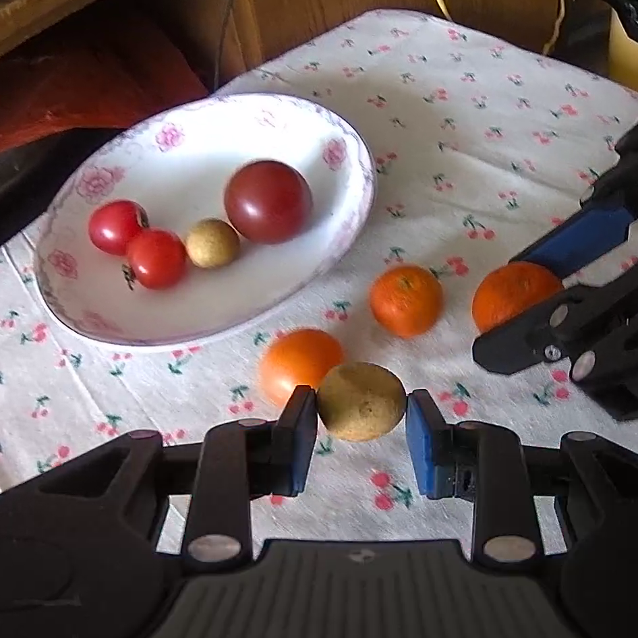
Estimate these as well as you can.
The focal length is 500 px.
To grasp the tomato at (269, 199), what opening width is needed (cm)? The width of the tomato at (269, 199) is 4.1 centimetres.
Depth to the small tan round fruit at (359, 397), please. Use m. The small tan round fruit at (359, 397) appears at a camera distance of 0.149 metres.
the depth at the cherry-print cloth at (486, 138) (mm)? The camera sees the cherry-print cloth at (486, 138) at a depth of 292 millimetres.
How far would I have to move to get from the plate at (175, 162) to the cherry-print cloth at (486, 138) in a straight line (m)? A string stretched from the plate at (175, 162) to the cherry-print cloth at (486, 138) would measure 0.192 metres.
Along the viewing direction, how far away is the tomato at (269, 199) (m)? Along the camera's viewing axis, the tomato at (269, 199) is 0.221 metres out.
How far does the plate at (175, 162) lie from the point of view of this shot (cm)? The range from the camera to the plate at (175, 162) is 29.0 centimetres.
